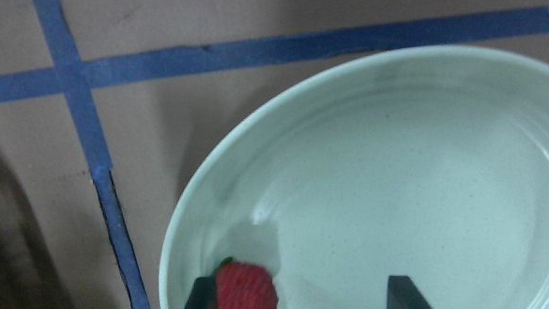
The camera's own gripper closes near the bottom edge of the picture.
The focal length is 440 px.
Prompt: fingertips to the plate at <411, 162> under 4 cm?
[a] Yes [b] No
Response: [b]

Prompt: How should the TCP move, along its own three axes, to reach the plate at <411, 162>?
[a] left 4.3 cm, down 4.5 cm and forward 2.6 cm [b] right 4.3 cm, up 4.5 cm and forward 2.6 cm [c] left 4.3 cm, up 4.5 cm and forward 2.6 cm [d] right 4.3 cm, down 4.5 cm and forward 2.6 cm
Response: [b]

